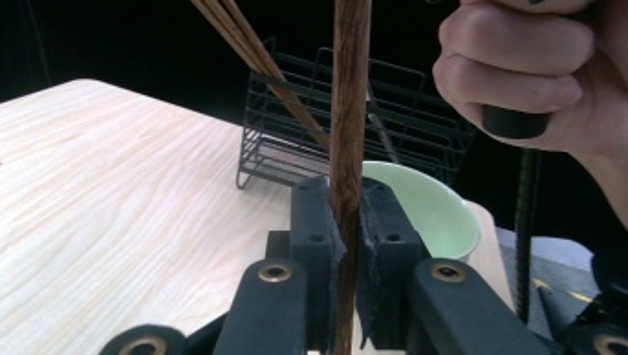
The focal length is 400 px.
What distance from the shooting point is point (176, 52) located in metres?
1.217

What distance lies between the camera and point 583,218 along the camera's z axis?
1466 mm

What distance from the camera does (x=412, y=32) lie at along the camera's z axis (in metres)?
0.973

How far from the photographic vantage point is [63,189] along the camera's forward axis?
1.171ft

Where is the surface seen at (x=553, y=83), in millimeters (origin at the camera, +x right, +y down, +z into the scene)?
(91, -36, 153)

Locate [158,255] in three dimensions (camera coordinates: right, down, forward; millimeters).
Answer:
(-127, 64, 319)

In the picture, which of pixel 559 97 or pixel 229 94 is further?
pixel 229 94

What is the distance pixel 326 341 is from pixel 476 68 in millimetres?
128

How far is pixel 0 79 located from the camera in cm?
125.2

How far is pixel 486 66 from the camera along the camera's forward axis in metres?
0.159

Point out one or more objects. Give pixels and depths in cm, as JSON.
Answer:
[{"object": "chopstick", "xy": [348, 103], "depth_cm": 8.7}]

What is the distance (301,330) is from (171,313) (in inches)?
9.84

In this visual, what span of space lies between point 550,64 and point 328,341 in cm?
13.2

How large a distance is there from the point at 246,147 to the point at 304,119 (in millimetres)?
67

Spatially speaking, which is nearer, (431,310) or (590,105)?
(431,310)

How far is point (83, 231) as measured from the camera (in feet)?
1.051

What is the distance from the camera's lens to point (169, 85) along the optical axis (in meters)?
1.285

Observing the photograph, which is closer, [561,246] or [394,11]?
[394,11]
